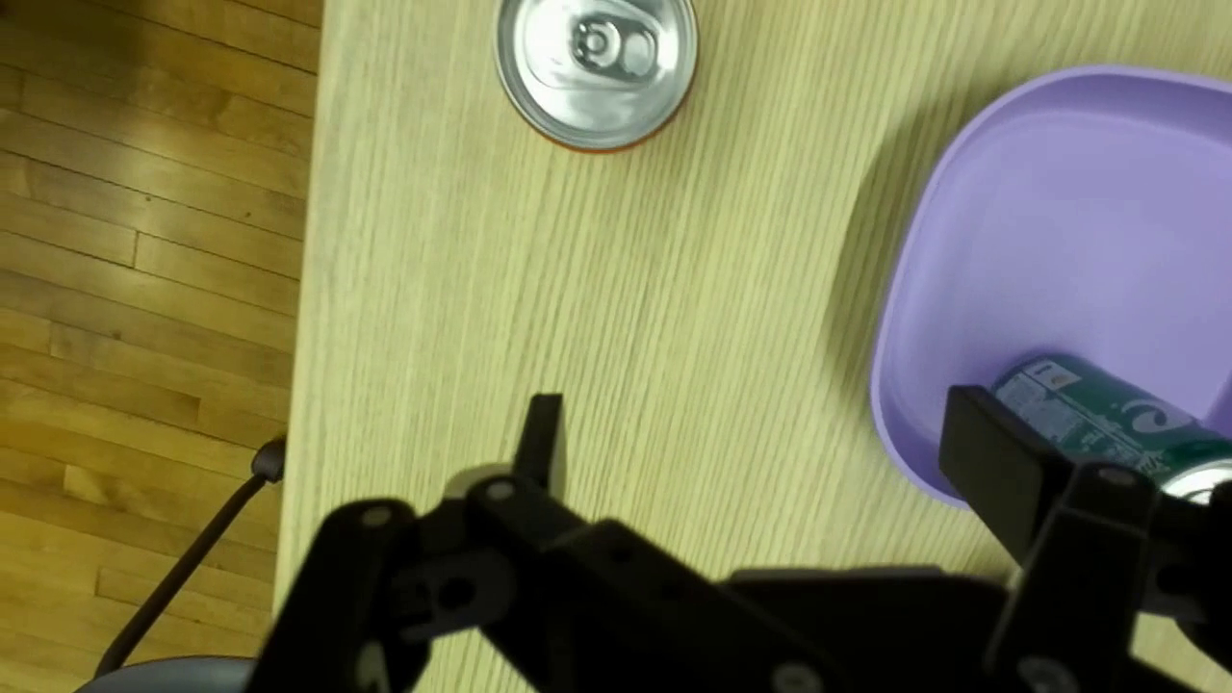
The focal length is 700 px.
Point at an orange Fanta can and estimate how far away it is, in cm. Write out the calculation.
Pixel: (597, 71)
Edge pixels: (500, 76), (692, 76)
Size in the image = 692 - 500 = 192 px
Actual size ≈ 5.3 cm
Depth = focal length × actual size / size in the image = 700 × 5.3 / 192 = 19.3 cm
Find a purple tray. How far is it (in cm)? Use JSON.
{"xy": [1107, 231], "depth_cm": 29.8}
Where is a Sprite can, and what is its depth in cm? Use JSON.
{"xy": [1107, 409], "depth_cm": 25.2}
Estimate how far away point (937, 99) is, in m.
0.287
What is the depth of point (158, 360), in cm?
109.5
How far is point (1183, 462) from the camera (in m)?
0.216
